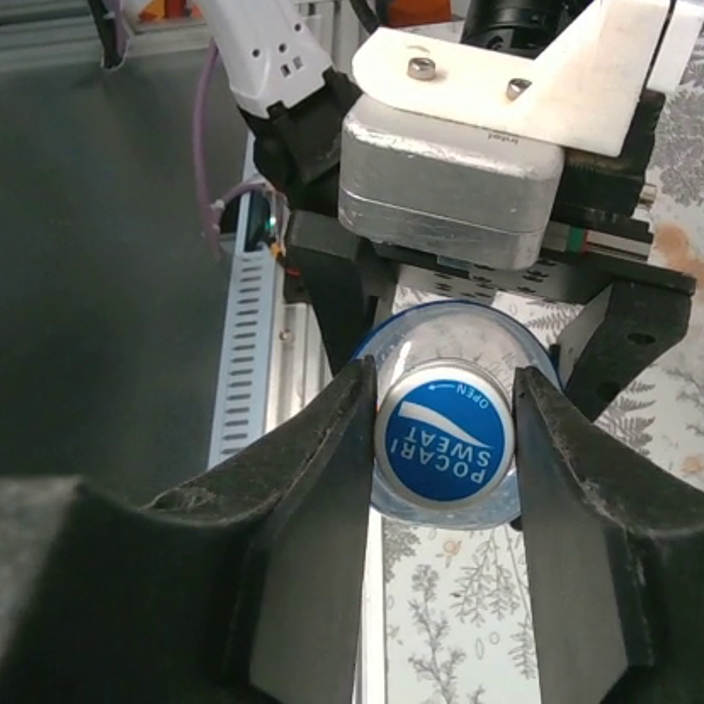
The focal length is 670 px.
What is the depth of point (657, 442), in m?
0.475
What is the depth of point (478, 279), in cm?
22.2
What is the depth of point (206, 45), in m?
0.754
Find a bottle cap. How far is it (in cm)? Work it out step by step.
Position in the image: (444, 431)
Opposite edges: (444, 361), (444, 509)
Size in pixels = 509 - 361 = 148 px
True size ≈ 3.0 cm
Distance = focal length × true size / size in pixels = 670 × 3.0 / 148 = 13.6 cm
